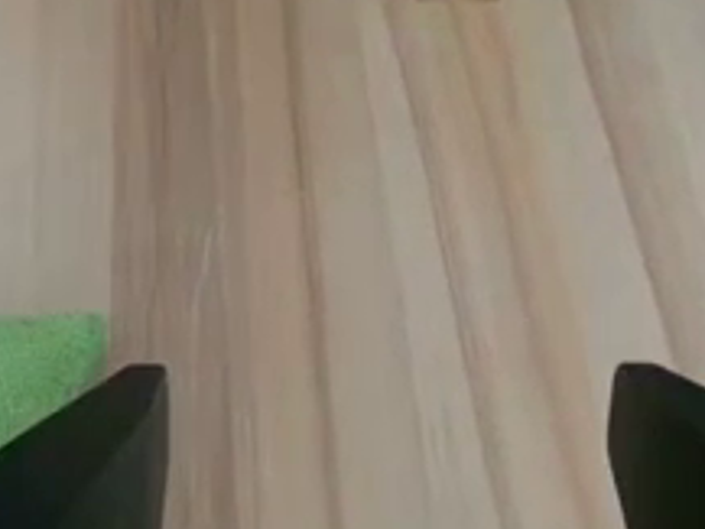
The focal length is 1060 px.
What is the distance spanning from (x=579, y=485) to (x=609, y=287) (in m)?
0.06

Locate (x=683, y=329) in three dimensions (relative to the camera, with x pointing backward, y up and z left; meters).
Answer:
(-0.287, -0.017, -0.088)

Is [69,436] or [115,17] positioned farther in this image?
[115,17]

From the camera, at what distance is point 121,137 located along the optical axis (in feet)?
0.92

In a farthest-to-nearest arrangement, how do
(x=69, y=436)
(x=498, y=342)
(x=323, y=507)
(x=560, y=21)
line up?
(x=560, y=21) → (x=498, y=342) → (x=323, y=507) → (x=69, y=436)

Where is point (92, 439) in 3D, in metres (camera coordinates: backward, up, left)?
(-0.085, -0.014, 0.021)

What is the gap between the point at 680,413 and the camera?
0.307ft

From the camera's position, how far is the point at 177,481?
24.3 centimetres

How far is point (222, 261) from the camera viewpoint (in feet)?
0.88

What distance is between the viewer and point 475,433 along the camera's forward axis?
10.32 inches

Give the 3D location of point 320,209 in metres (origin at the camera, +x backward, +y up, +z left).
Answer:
(-0.282, 0.015, 0.009)

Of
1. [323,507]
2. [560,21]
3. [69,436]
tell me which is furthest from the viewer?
[560,21]

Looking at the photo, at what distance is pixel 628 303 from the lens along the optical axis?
0.942 feet

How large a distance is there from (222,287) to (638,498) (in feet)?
0.58

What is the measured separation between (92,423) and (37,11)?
232mm

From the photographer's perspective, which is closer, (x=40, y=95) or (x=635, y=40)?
(x=40, y=95)

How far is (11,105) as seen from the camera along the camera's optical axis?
0.912ft

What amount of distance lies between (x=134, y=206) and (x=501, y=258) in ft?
0.32

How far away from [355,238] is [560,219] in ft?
0.19

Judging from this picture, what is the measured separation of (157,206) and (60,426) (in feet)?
0.62

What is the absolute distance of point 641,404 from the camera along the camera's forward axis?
10.2 centimetres

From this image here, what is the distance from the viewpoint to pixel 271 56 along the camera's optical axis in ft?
0.99

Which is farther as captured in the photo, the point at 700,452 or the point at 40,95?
the point at 40,95
